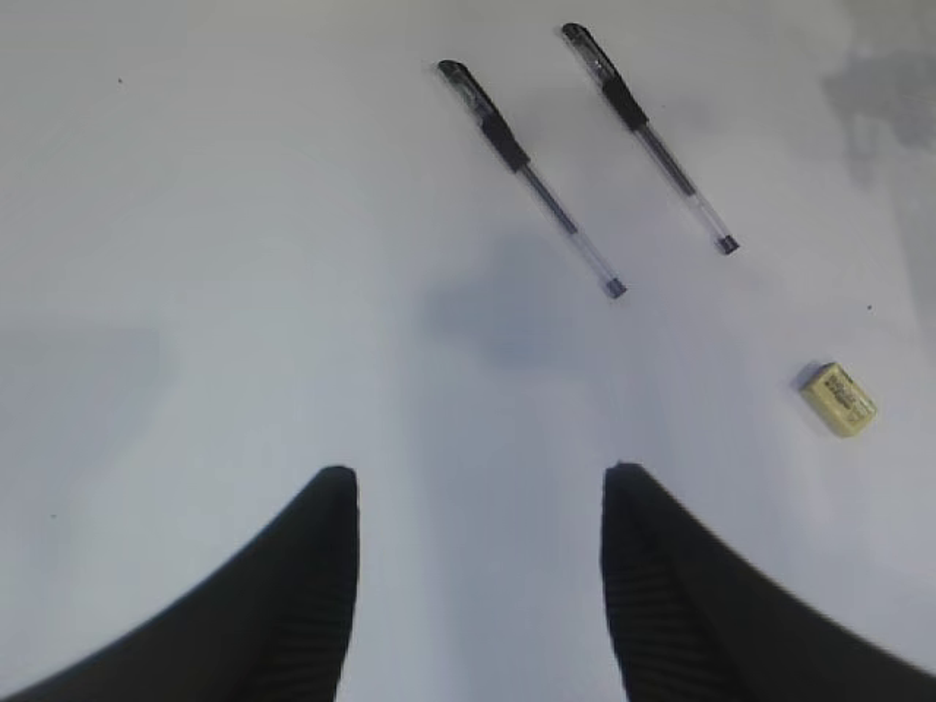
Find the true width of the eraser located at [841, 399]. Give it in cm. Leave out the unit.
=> 2.3
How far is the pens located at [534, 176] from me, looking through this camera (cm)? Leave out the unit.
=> 37.1
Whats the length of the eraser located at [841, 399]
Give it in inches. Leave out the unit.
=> 1.4
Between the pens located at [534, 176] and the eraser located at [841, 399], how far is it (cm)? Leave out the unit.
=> 19.2
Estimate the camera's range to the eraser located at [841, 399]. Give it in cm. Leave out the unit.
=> 36.6
